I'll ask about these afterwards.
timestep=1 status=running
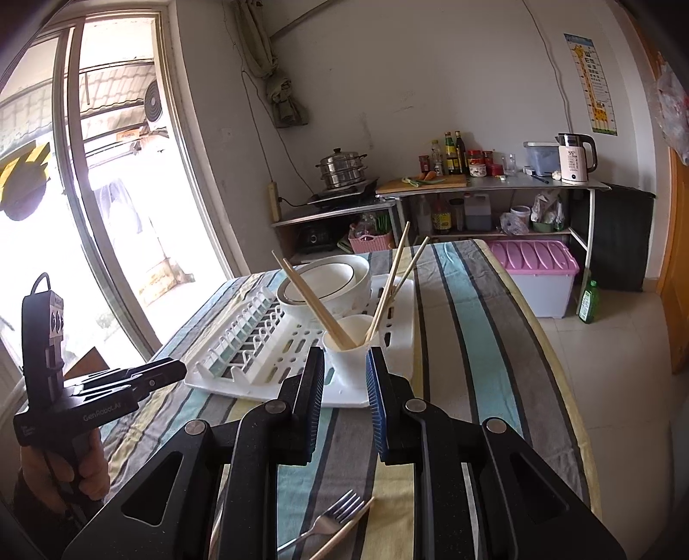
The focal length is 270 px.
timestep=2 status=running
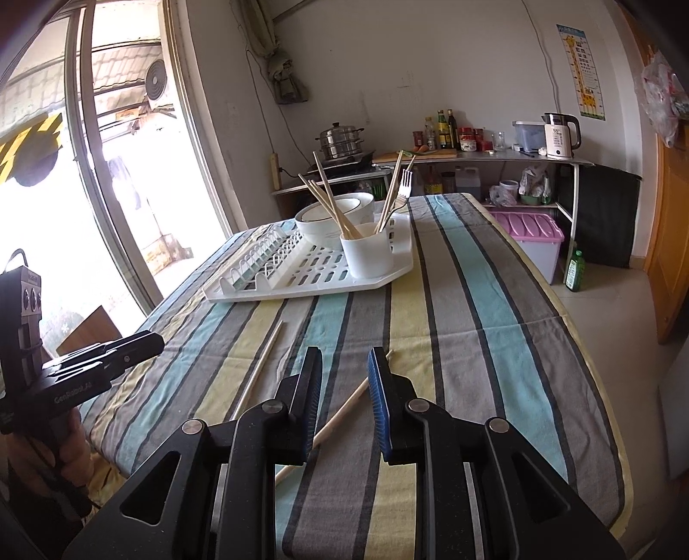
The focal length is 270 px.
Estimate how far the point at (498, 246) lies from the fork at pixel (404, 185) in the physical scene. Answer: Looks like 7.5 inches.
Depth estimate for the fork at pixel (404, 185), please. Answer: That's 13.4 inches.
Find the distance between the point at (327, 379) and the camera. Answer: Roughly 10.0 inches.
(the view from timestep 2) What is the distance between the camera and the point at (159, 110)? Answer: Roughly 62.5 inches from the viewpoint.
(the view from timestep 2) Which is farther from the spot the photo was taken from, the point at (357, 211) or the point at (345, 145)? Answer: The point at (345, 145) is further.
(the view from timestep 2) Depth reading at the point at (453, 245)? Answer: Estimated at 16.5 inches.
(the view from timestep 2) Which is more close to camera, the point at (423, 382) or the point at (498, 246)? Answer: The point at (423, 382), I think.
